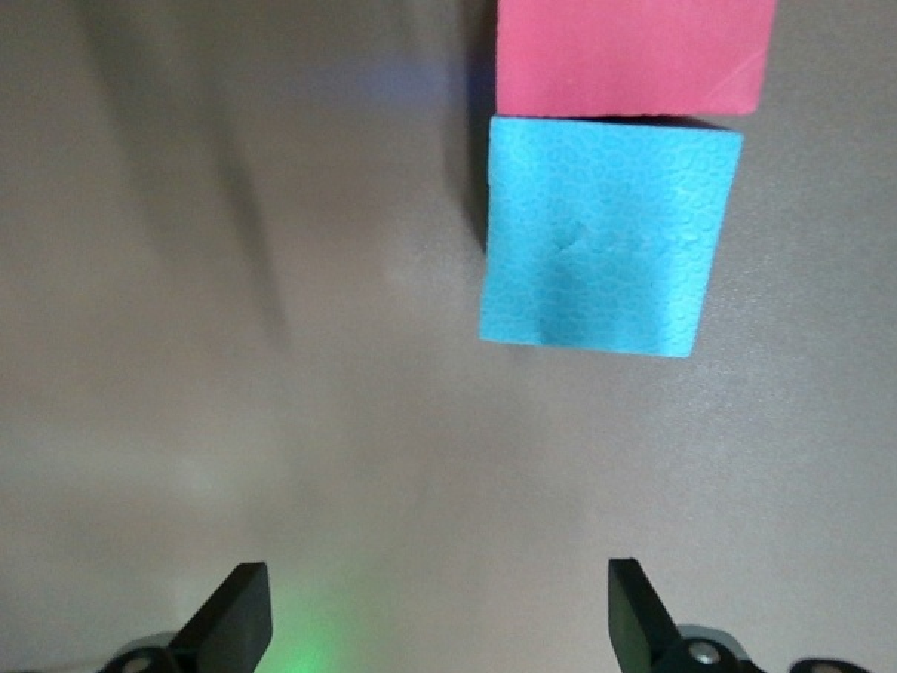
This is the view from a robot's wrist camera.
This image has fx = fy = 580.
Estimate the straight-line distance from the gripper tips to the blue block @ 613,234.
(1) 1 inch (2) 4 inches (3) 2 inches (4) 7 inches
(2) 4 inches
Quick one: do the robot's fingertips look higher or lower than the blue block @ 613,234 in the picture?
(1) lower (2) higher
(1) lower
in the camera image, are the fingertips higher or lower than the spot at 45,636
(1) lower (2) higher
(2) higher
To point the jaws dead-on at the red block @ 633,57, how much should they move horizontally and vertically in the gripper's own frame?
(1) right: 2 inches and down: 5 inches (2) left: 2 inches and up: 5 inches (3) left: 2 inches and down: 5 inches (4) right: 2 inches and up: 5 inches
(4) right: 2 inches and up: 5 inches
